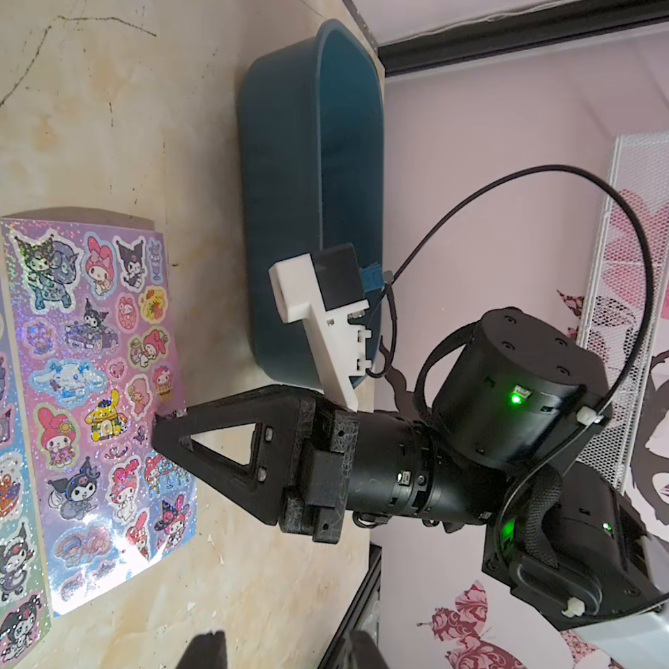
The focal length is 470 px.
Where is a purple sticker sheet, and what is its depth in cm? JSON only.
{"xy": [97, 354], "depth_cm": 22.4}
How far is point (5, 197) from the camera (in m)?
0.183
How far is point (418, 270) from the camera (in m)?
0.736
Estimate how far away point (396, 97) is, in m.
0.703
